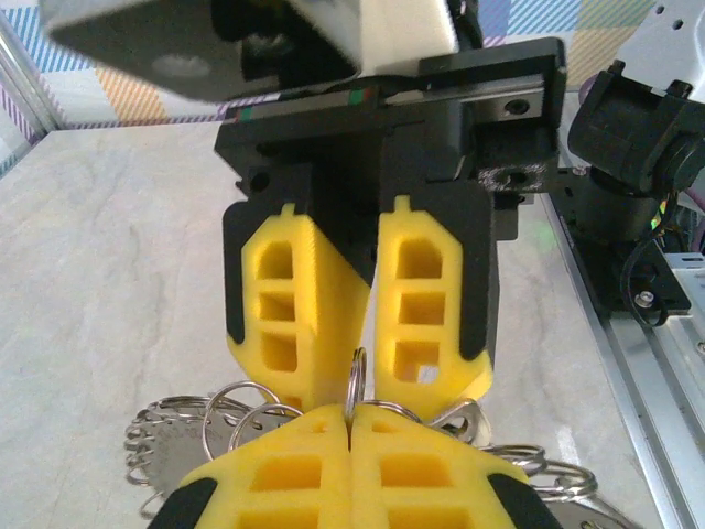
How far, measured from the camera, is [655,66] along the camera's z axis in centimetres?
29.1

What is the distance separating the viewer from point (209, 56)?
80 mm

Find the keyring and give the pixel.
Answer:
(355, 377)

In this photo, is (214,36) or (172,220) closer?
(214,36)

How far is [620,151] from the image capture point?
0.314 meters

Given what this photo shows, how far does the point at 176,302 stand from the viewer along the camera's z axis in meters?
0.407

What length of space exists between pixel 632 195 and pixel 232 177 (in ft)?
1.398

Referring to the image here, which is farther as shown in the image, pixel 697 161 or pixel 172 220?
pixel 172 220

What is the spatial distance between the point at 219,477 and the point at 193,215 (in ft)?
1.548

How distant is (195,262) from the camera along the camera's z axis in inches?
17.43

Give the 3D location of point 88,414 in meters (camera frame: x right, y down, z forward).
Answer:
(-0.201, 0.117, 0.335)

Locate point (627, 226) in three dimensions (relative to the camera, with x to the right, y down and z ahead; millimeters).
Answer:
(239, -34, 365)

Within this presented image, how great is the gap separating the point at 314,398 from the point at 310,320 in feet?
0.064

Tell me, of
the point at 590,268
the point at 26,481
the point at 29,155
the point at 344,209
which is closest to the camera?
the point at 344,209

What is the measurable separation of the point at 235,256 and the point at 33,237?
1.674 feet

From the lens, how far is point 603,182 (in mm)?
357

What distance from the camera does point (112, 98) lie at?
69.4 centimetres

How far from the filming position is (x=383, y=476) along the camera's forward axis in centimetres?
6.6
